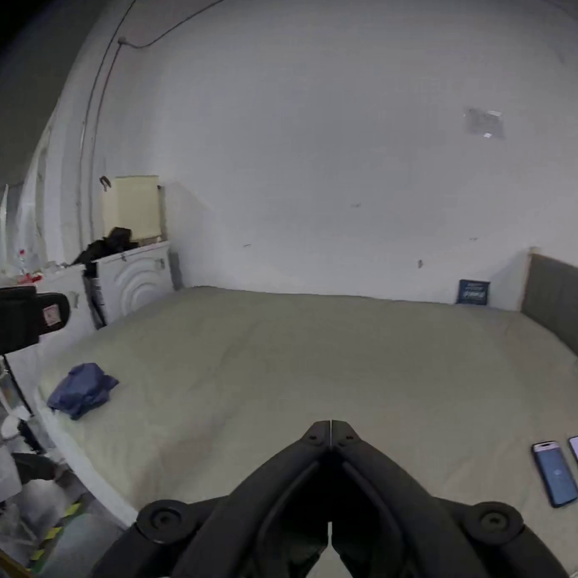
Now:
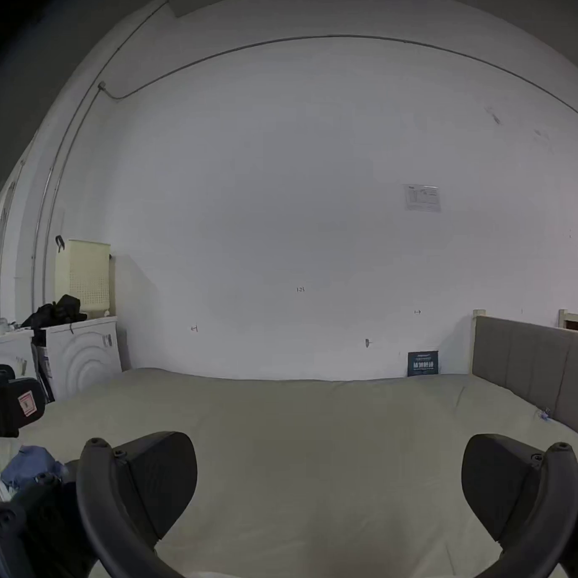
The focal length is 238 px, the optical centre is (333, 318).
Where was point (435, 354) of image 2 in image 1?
[486, 285]
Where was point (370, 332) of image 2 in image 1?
[423, 254]
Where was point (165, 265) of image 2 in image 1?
[216, 187]
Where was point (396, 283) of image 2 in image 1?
[454, 207]
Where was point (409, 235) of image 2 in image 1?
[469, 160]
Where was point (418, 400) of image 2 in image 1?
[465, 326]
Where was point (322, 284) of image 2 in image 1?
[377, 202]
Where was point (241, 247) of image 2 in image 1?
[294, 165]
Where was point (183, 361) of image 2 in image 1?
[236, 277]
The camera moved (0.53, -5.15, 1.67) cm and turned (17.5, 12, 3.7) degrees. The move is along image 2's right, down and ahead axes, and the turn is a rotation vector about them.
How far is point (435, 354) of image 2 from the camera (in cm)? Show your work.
Same point in image 1: (486, 285)
Lens distortion: too large to triangulate
Depth ~ 122.3 cm
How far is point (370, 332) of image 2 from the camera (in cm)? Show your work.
Same point in image 1: (423, 254)
Lens distortion: too large to triangulate
Depth ~ 122.0 cm
